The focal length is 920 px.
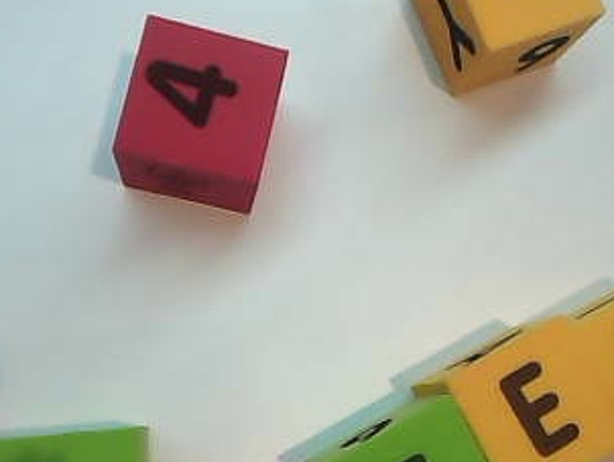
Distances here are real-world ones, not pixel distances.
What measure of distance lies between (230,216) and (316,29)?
88 mm

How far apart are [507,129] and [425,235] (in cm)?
5.9

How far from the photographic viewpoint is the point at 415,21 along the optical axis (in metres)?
0.391

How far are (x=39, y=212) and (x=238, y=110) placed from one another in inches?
3.61

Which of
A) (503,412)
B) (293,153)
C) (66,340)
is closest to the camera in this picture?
(503,412)

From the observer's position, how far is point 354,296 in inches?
14.35

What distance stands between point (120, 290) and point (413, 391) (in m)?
0.118

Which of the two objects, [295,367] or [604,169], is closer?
[295,367]

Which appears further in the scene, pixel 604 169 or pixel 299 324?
pixel 604 169

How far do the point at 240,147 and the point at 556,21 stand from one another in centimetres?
12.9

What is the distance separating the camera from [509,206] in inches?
14.97

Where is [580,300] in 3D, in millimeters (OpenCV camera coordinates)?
(113, 29, 376)

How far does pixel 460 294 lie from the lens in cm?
37.0

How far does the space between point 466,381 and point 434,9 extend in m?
0.153

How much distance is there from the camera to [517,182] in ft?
1.255

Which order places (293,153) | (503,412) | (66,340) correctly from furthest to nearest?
1. (293,153)
2. (66,340)
3. (503,412)

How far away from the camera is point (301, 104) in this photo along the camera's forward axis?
37.8cm

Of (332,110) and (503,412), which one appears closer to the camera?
(503,412)

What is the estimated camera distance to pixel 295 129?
37.5 cm

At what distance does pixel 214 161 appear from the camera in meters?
0.316

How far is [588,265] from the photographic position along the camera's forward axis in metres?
0.379

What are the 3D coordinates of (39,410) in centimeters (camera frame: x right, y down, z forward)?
(-9.7, 6.5, 34.2)

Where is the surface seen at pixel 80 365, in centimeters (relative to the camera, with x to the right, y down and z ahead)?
(-8.4, 5.0, 34.7)
